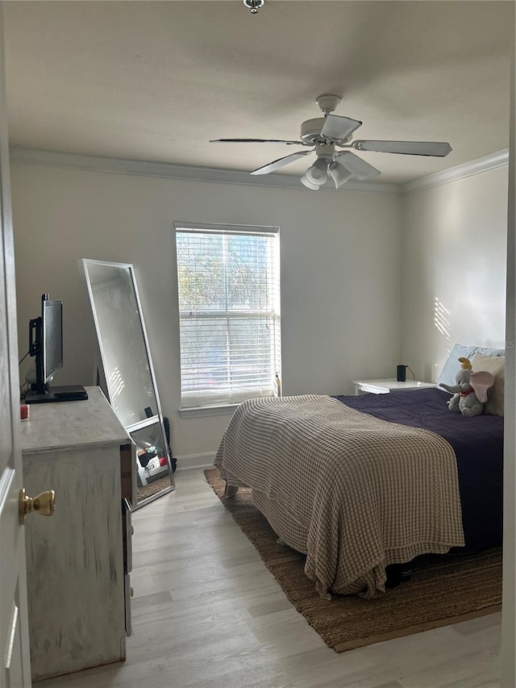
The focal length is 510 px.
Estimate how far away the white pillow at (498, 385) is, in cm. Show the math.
Edges: (490, 355), (489, 412)
Physical span ≈ 35.4 cm
Apparent span = √((490 - 489)² + (412 - 355)²) = 57 px
Distance = focal length × physical span / apparent span = 510 × 35.4 / 57 = 316.7 cm
